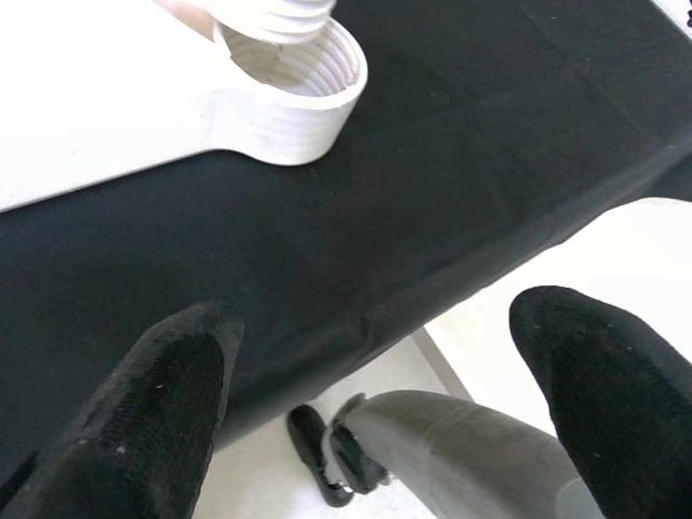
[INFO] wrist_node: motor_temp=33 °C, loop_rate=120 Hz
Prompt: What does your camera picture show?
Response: It shows a white object with a ribbed, ring-shaped end on a black-covered surface, with two dark gripper fingers in front and a person's leg and dark shoes below.

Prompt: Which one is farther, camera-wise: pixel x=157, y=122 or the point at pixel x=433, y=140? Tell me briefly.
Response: That's the point at pixel x=433, y=140.

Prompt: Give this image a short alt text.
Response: Gripper above black-covered surface with white ribbed object

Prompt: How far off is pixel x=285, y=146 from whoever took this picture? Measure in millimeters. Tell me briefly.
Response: Looks like 202 mm.

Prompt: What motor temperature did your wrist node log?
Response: The logged motor temperature is 33 °C.

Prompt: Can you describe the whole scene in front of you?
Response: Two dark, textured gripper fingers reach in from the bottom of the view towards a surface covered in black material. A white object with a round, ribbed opening sits at the upper left, with another white ribbed piece at its opening. Past the edge of the surface, there is a pale floor and someone in grey trousers and dark shoes.

